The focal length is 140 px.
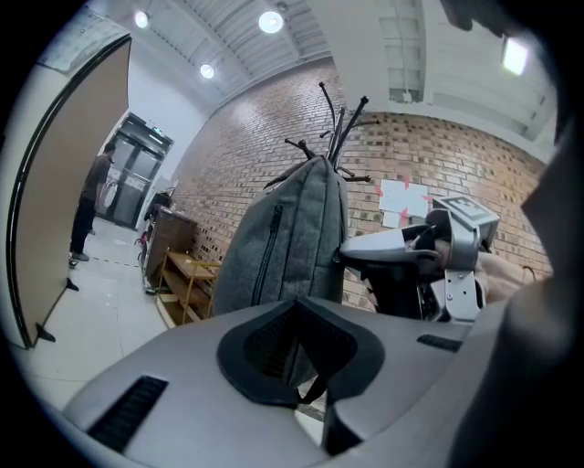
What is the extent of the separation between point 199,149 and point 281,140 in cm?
249.9

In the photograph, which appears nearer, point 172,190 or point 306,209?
point 306,209

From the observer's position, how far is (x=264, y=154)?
4.323 ft

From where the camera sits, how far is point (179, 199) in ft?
7.127

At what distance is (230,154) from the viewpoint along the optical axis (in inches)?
65.40

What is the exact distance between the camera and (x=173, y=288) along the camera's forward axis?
100.3 centimetres

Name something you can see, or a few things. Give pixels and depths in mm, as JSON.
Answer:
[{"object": "bag", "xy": [292, 229], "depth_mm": 192}]

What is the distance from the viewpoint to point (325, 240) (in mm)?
176

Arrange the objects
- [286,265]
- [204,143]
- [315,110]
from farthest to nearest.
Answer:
[204,143] → [315,110] → [286,265]

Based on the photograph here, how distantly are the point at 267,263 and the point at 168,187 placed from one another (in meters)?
4.337

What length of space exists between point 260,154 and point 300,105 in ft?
2.753

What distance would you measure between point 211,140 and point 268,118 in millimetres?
1593

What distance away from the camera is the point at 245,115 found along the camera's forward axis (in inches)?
75.09

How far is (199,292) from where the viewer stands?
3.664 feet

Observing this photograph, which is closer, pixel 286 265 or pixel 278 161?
pixel 286 265

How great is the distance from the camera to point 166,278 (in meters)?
1.104

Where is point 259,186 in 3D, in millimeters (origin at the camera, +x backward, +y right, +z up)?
(-1205, -300, 432)

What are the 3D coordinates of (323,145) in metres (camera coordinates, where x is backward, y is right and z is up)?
(-1.015, 0.258, 0.725)
